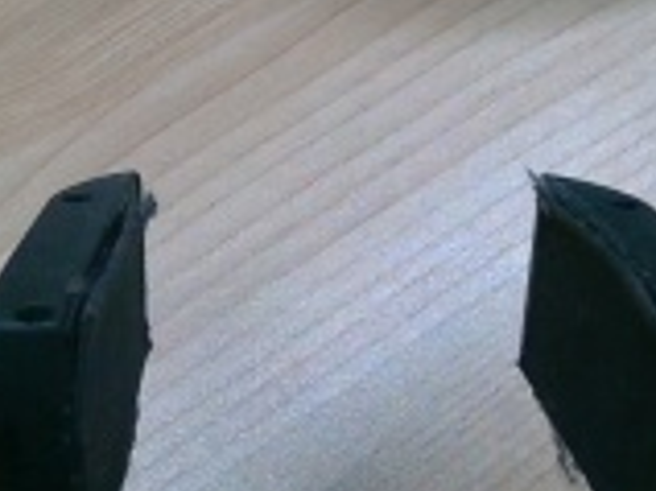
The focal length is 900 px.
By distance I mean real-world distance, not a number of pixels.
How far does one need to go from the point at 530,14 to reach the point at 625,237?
4.40 inches

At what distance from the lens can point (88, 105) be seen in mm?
180

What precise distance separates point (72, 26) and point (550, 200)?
0.133 metres

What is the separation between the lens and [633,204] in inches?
3.74

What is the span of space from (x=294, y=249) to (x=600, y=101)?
66 millimetres

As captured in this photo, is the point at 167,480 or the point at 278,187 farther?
the point at 278,187

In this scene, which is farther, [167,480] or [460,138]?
[460,138]

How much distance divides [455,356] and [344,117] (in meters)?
0.054

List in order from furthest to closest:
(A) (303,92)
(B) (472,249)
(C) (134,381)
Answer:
(A) (303,92), (B) (472,249), (C) (134,381)

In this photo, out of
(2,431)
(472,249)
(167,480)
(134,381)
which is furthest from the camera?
(472,249)

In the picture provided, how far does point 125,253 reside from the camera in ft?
0.288

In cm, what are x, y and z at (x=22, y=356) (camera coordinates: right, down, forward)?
(-2.5, 0.9, 7.2)

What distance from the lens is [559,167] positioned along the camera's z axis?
16.6cm

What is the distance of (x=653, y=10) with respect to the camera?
0.188m

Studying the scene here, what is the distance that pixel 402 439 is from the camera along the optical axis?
13.9 cm

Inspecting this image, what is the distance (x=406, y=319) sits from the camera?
0.494 feet

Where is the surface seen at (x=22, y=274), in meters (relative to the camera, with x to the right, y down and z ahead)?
(-0.028, 0.003, 0.079)

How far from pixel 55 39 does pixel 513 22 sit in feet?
0.323

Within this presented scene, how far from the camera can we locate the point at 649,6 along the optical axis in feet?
0.618

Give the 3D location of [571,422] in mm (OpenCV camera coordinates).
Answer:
(25, 18, 95)

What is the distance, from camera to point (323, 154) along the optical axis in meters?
0.170

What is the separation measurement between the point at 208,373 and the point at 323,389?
0.062 ft

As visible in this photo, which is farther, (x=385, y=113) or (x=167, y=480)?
(x=385, y=113)
